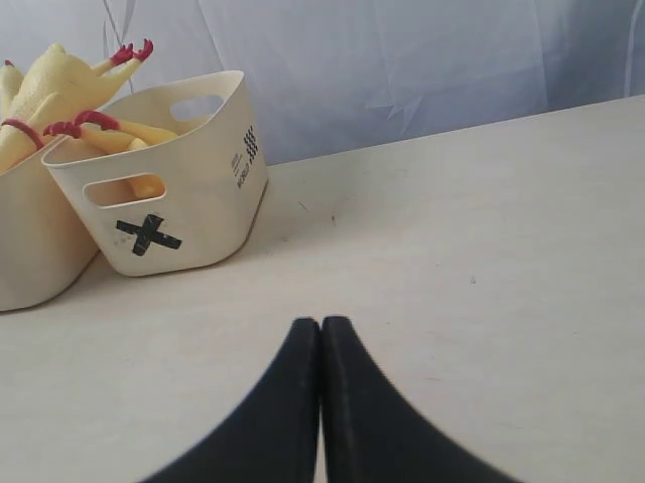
camera depth of point (550, 139) = 58.5 cm
the yellow rubber chicken near (142, 132) distance from lens = 54.8 cm
the pale tabletop near (484, 231) range from camera = 46.3 cm
